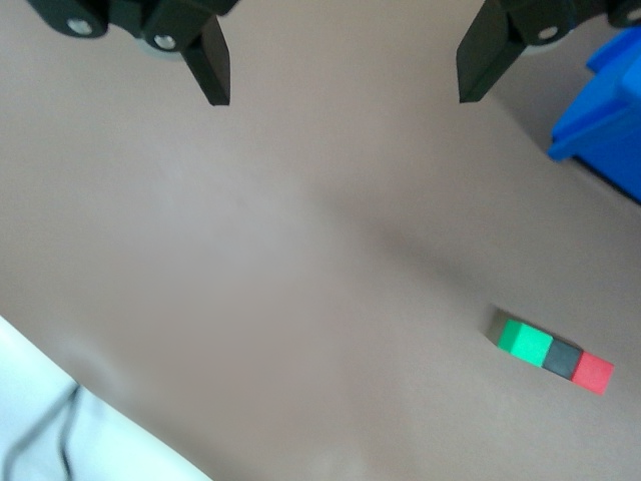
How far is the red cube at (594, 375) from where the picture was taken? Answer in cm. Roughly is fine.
41 cm
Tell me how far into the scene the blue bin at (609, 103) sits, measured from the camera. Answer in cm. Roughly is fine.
34 cm
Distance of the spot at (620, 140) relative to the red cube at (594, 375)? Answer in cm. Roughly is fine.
24 cm
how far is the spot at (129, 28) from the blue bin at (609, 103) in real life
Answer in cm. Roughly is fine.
40 cm
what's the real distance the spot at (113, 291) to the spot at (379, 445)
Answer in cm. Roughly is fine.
36 cm
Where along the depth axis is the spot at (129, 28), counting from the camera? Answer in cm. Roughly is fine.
11 cm
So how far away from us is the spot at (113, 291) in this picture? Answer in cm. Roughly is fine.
46 cm
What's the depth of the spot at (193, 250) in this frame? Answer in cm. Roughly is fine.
46 cm
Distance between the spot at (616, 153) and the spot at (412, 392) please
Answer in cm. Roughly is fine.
33 cm
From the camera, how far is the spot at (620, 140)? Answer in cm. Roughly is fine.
37 cm
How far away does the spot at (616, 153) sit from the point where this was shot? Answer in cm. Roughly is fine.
39 cm
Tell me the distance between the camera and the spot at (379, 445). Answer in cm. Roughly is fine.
45 cm
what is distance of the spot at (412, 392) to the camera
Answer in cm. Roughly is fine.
45 cm
